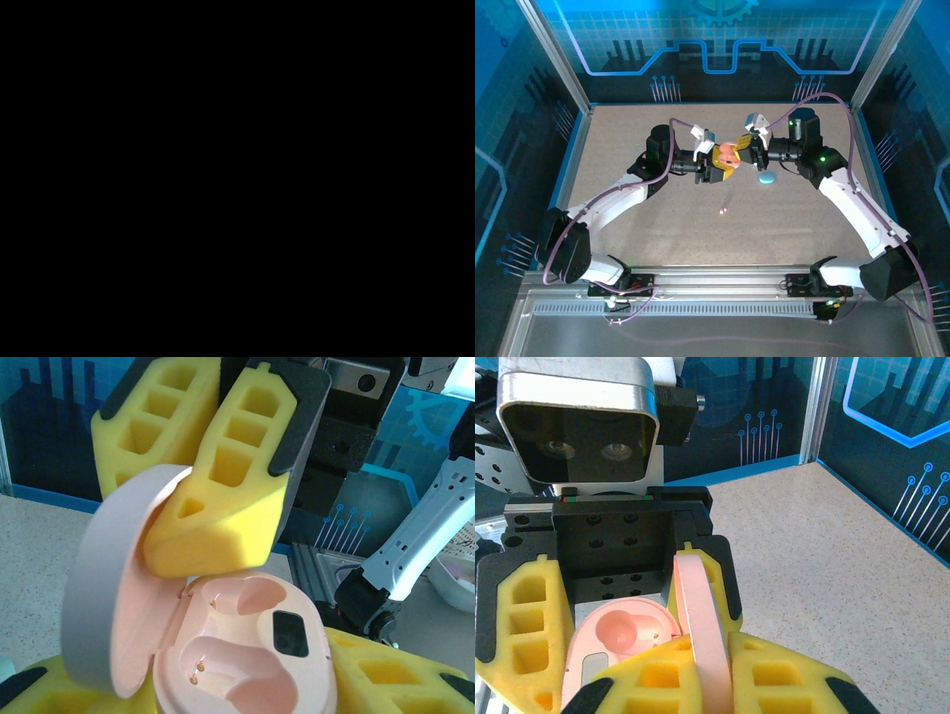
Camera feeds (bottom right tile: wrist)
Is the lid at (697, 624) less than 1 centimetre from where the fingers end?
No.
